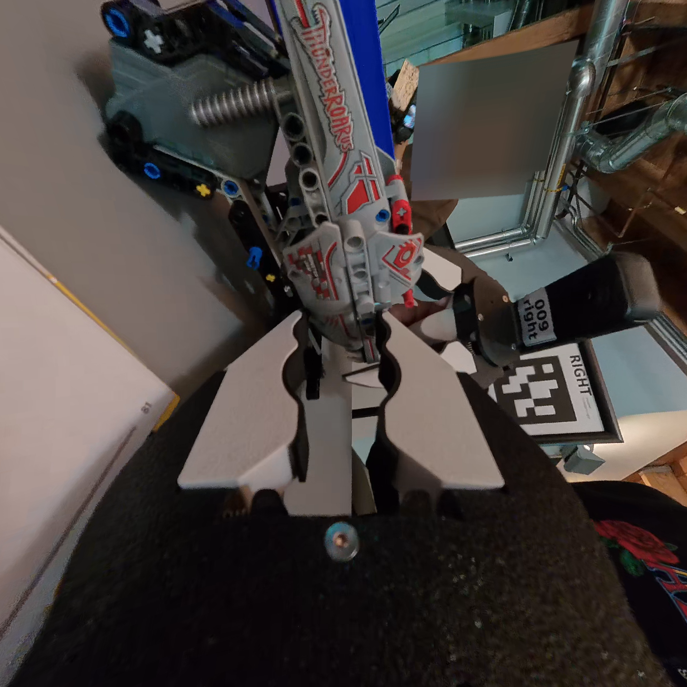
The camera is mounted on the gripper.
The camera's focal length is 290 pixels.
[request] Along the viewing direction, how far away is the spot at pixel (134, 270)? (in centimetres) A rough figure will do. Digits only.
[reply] 10
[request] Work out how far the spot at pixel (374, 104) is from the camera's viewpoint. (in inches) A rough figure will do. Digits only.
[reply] 13
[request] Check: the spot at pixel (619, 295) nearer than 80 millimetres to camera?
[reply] no
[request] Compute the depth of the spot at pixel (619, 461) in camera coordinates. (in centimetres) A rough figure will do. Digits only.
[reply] 283
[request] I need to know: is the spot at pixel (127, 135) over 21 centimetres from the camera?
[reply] no
